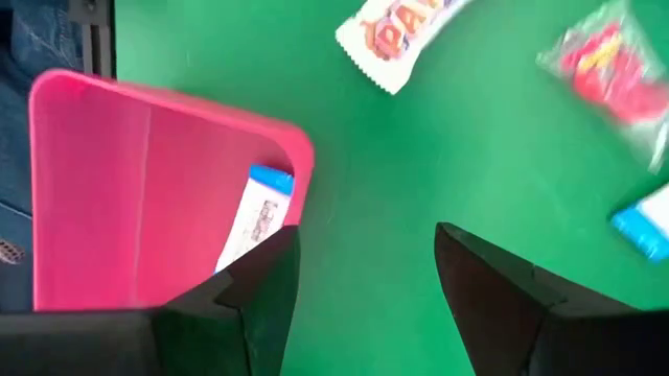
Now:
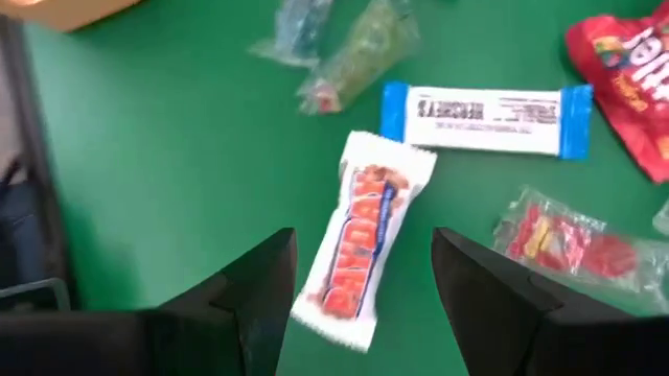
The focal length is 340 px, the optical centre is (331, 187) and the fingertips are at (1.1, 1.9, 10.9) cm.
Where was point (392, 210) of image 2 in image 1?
out of view
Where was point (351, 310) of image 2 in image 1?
[396, 50]
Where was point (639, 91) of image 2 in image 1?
out of view
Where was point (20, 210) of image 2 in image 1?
out of view
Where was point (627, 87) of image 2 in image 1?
out of view
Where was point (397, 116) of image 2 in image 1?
out of view
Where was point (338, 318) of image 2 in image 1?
[379, 55]
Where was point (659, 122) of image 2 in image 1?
out of view
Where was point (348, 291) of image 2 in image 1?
[401, 30]
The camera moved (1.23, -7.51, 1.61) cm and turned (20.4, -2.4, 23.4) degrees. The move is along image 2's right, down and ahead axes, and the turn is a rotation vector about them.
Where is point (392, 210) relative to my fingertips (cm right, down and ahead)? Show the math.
Match in image 1: out of view, so can't triangulate
Depth by eye ≈ 15.9 cm
Right of the camera = (x − centre x) × depth ÷ focal length = (392 − 331) × 15.9 ÷ 340 = 2.9 cm
Down from the camera = (y − centre y) × depth ÷ focal length = (210 − 187) × 15.9 ÷ 340 = 1.1 cm
Offset = (right, down, depth) − fingertips = (2.9, 1.1, 15.9) − (1.1, 1.9, 10.9) = (1.8, -0.8, 5.0) cm
If I closed now, would that point be between the fingertips? no
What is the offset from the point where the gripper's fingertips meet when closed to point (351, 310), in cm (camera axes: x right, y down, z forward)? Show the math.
Match in image 1: (396, 50)
Lens distortion: small
Corrected for the turn = (396, 50) rotated by (-20.4, 2.4, -23.4) degrees = (373, 159)
Shift in y = 159 − 310 = -151 px
Pixels from centre = 159 − 187 = -28 px
Depth = (focal length × move down − pixels from centre × move ahead) ÷ shift = (340 × (-7.51) − (-28) × 1.61) ÷ (-151) = (-2553.4 − (-45.08)) ÷ (-151) = -2508.32 ÷ (-151) = 16.6 cm
Right of the camera = (x − centre x) × depth ÷ focal length = (351 − 331) × 16.6 ÷ 340 = 1.0 cm
Down from the camera = (y − centre y) × depth ÷ focal length = (310 − 187) × 16.6 ÷ 340 = 6.0 cm
Offset = (right, down, depth) − fingertips = (1.0, 6.0, 16.6) − (1.1, 1.9, 10.9) = (-0.1, 4.1, 5.7) cm
If I closed now, would that point be between the fingertips? no
